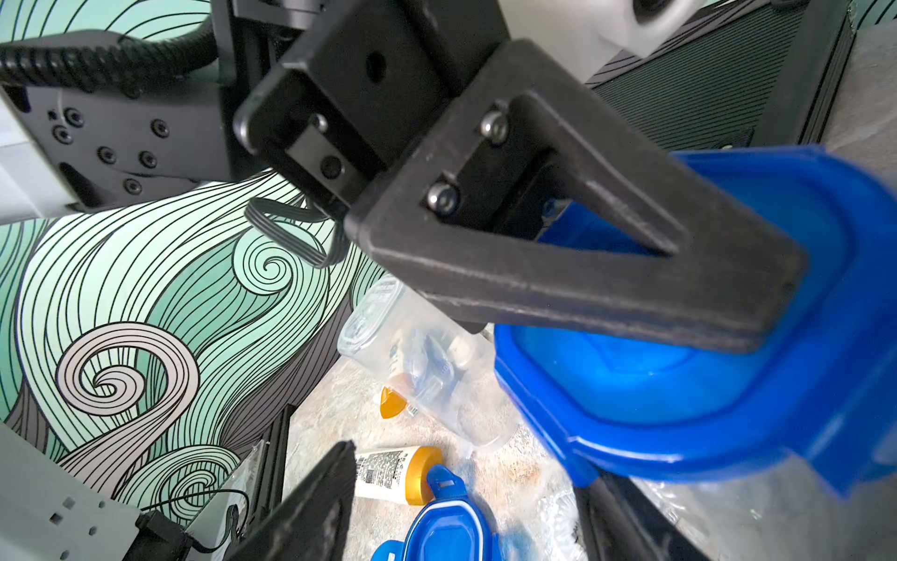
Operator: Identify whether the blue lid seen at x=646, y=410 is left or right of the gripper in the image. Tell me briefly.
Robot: In this image, the blue lid seen at x=646, y=410 sits on the gripper's right.
